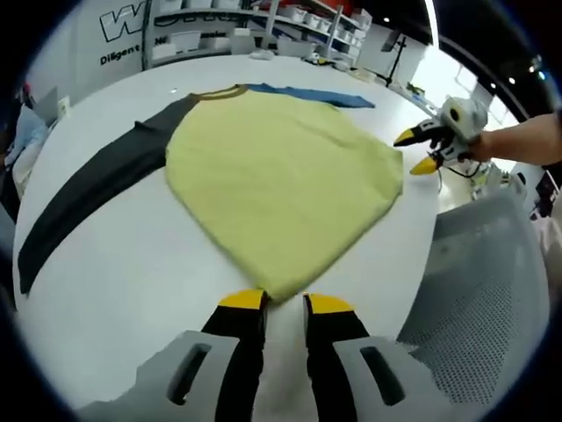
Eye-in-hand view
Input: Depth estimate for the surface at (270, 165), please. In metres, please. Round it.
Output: 0.20 m
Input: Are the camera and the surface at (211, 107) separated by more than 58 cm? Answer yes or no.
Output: No
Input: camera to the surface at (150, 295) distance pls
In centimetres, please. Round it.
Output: 10 cm
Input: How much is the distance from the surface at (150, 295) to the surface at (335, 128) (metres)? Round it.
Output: 0.34 m
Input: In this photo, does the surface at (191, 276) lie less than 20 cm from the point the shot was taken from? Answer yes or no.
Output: Yes
